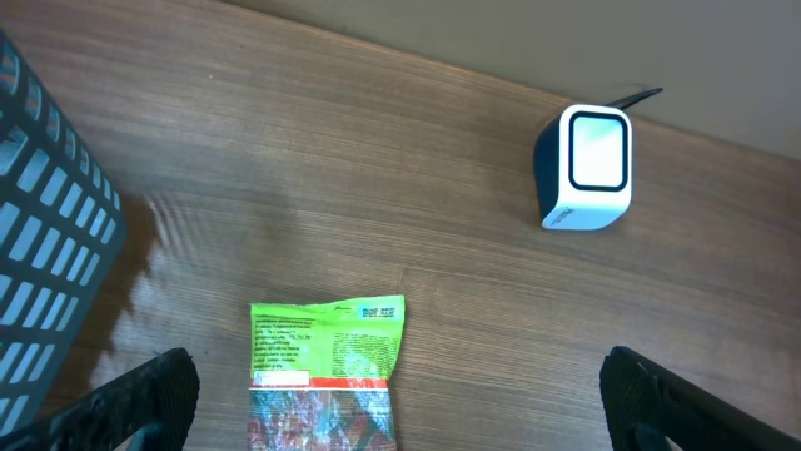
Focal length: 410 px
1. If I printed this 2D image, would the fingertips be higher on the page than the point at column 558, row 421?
Yes
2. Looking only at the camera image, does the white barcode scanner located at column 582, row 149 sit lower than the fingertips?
No
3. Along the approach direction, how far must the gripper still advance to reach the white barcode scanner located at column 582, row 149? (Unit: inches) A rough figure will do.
14 inches
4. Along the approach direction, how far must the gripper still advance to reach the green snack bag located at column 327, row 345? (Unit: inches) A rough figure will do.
8 inches
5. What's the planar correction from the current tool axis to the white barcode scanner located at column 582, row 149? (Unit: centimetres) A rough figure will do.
Right 19 centimetres, down 4 centimetres
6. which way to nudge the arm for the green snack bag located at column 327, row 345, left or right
Left
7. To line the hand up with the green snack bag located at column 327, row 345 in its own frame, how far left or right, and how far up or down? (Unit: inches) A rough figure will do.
Left 3 inches, down 7 inches
